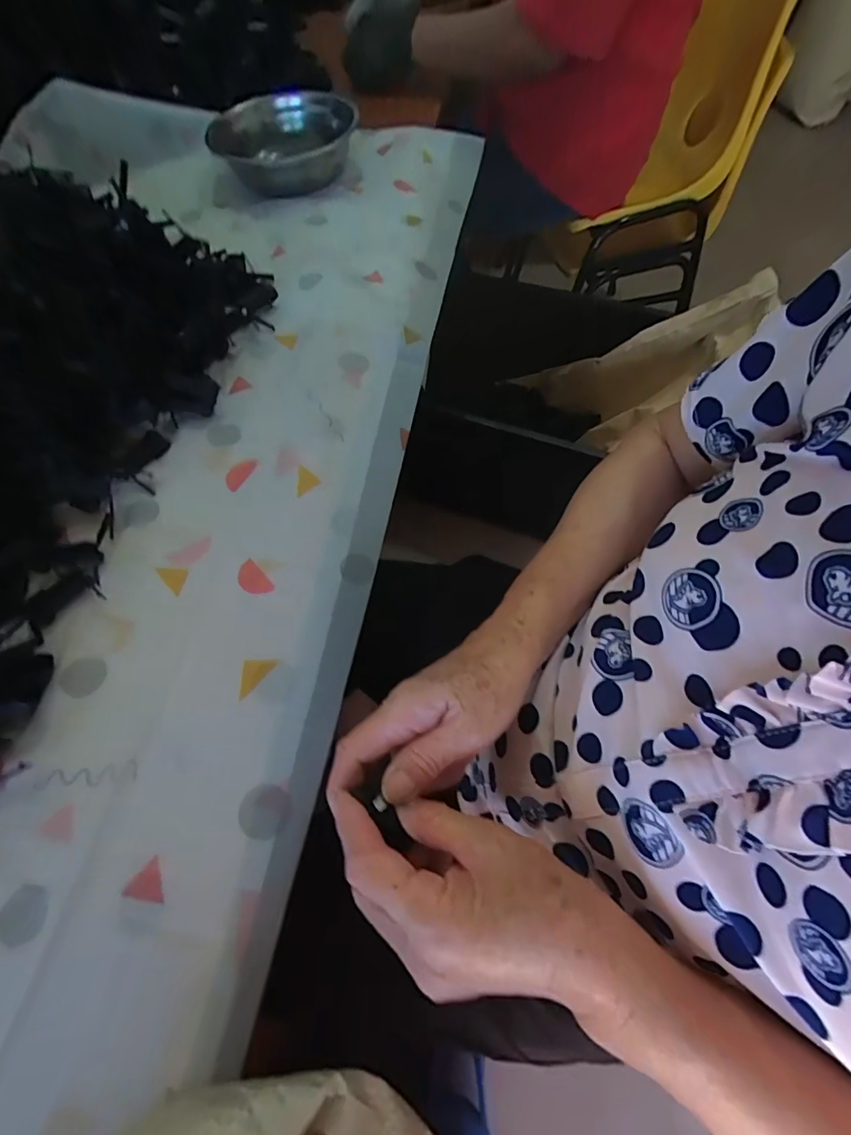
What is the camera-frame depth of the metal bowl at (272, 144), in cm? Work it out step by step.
Opposite edges: (205, 142), (349, 142)
Actual size across the view ≈ 21.0 cm
Size in the image = 349 − 205 = 144 px
Focal length ≈ 470 px
Distance from the camera = focal length × actual size / size in the image = 470 × 21.0 / 144 = 68.5 cm
